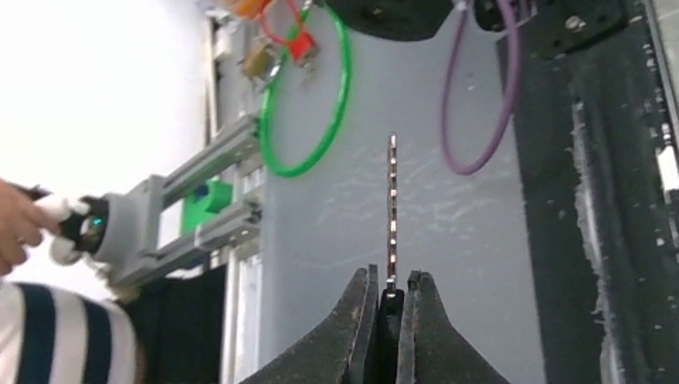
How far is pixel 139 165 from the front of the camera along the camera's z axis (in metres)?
2.73

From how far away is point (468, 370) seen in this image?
8.2 cm

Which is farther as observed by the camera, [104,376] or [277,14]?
[104,376]

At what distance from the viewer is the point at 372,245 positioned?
1.959 feet

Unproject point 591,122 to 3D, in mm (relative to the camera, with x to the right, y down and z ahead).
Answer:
(184, -51, 431)

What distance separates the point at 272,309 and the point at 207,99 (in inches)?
95.77

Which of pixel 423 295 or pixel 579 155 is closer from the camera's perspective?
pixel 423 295

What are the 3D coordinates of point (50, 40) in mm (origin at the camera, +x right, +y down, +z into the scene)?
(-1173, -621, 2699)

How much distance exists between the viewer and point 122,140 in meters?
2.72

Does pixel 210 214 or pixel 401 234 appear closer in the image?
pixel 401 234

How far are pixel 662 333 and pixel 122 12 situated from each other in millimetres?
2979

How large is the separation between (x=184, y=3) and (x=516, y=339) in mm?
3044

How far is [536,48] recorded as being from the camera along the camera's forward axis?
0.48 meters

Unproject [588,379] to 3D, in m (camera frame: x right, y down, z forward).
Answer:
(0.162, 0.122, 0.380)

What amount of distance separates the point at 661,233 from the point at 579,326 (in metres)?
0.08

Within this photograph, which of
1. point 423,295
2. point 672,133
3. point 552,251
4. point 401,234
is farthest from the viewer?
point 401,234

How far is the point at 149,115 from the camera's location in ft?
9.30

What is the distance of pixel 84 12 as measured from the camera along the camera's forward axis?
111.49 inches

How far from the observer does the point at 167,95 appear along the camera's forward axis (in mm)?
2927

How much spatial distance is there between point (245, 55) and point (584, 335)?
69.7 cm

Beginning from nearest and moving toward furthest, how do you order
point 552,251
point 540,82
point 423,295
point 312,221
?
1. point 423,295
2. point 552,251
3. point 540,82
4. point 312,221

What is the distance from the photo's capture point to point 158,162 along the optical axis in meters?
2.78

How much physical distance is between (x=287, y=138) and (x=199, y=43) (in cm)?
252.3
